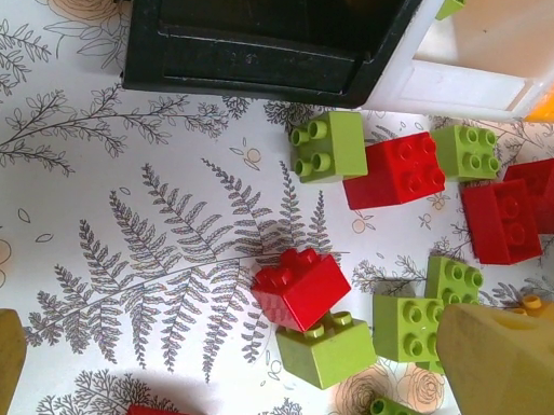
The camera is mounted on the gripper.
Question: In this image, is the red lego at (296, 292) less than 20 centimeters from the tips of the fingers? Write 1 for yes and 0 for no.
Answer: 1

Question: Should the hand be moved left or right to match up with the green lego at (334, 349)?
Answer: Hmm, right.

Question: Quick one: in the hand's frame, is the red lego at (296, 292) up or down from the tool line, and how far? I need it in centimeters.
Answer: The gripper's vertical error to the red lego at (296, 292), expressed in its own frame, is 5.3 centimeters down.

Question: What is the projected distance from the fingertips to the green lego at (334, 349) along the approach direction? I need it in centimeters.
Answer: 6.0 centimeters along the approach axis.

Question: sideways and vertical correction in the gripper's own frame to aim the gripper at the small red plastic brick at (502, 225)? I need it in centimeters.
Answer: Aligning the claw with the small red plastic brick at (502, 225) in the tool frame takes 16.5 centimeters right and 6.7 centimeters down.

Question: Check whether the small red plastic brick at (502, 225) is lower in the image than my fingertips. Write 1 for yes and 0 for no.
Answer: 0.

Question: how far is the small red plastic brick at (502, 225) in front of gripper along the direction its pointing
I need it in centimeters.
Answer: About 14.2 centimeters, forward only.

